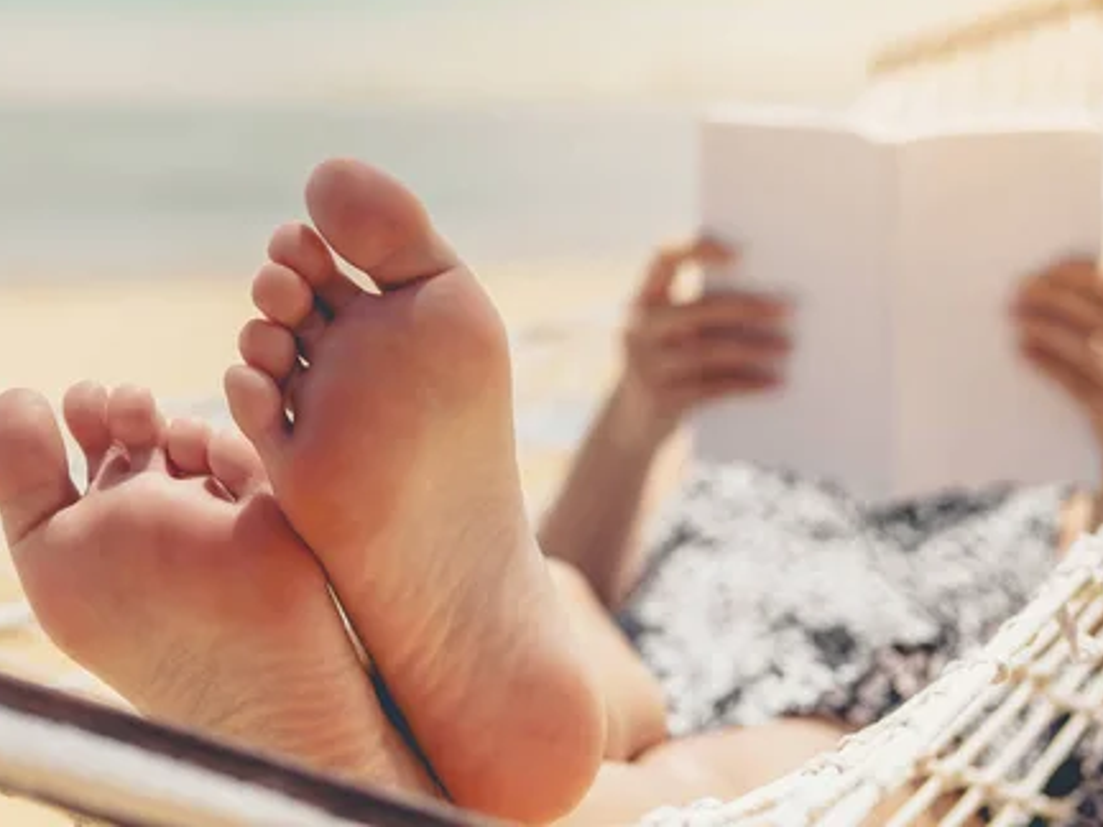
- Set the gripper width for the open book: how wide is it (metres)?
- Close to 0.25 m.
- Depth reading at the open book (metres)?
- Estimated at 1.44 m.
